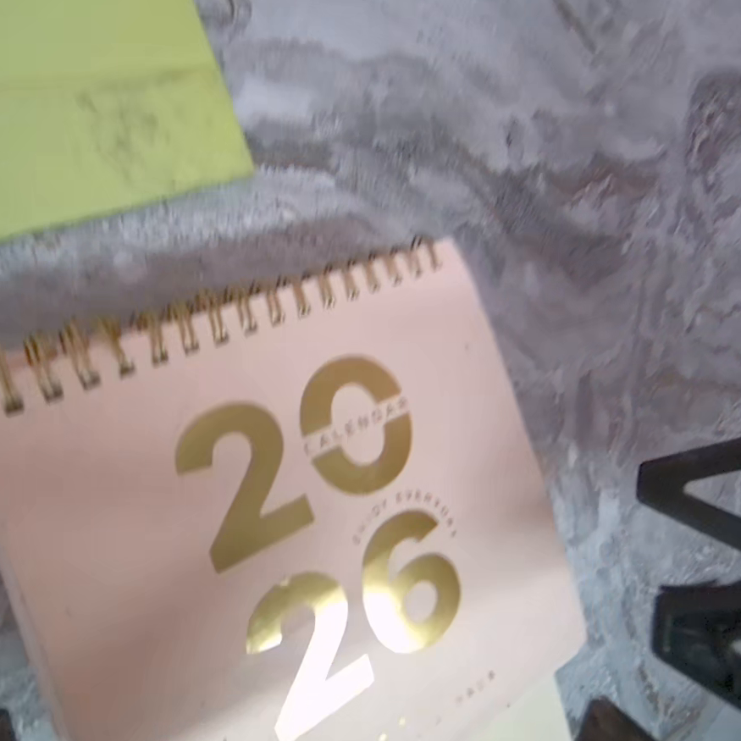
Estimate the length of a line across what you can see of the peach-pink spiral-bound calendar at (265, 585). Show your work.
True span: about 15.8 cm
Opposite edges: (33, 663), (546, 492)
Span in the image = sqrt((546 - 33)^2 + (663 - 492)^2) = 541 px
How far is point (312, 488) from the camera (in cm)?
15.4
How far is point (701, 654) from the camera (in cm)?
12.9
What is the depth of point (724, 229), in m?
0.33
